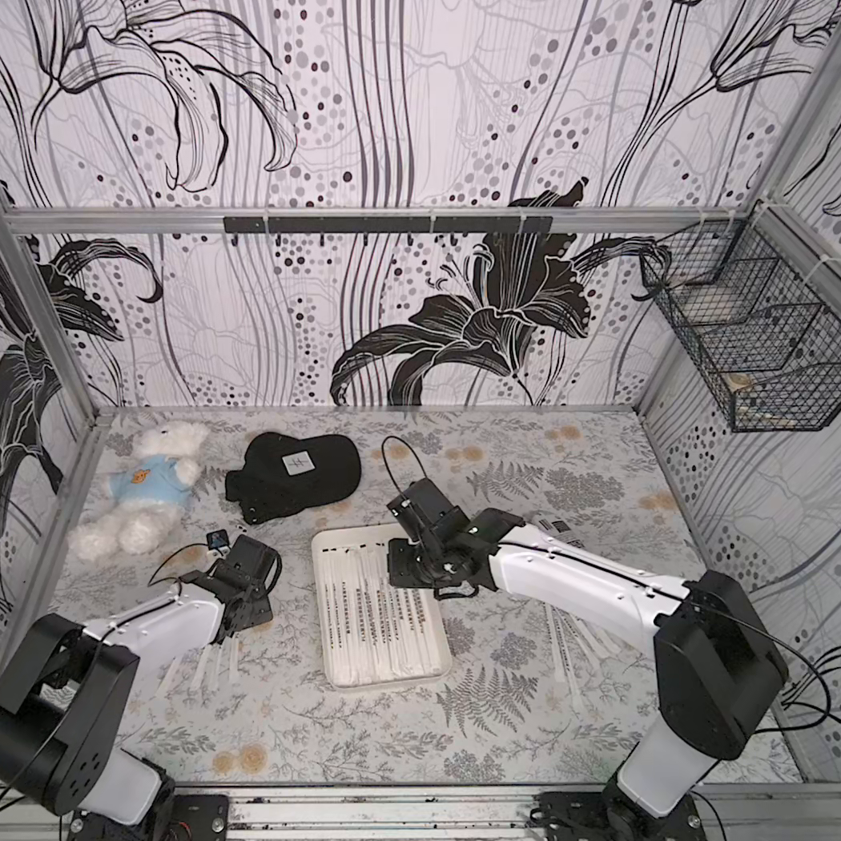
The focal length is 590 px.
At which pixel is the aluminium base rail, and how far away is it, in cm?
(271, 822), 77.2 cm
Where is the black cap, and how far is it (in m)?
(279, 474), 1.087 m
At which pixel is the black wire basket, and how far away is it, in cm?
(774, 327), 90.6 cm
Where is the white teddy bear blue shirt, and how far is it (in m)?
(150, 492), 1.018 m
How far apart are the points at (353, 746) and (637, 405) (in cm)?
92.7
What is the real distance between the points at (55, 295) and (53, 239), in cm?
11.3
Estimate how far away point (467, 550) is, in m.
0.624
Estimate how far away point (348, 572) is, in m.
0.990
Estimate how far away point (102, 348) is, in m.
1.159
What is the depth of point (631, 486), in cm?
111.5
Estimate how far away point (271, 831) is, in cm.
76.2
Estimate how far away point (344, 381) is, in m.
1.237
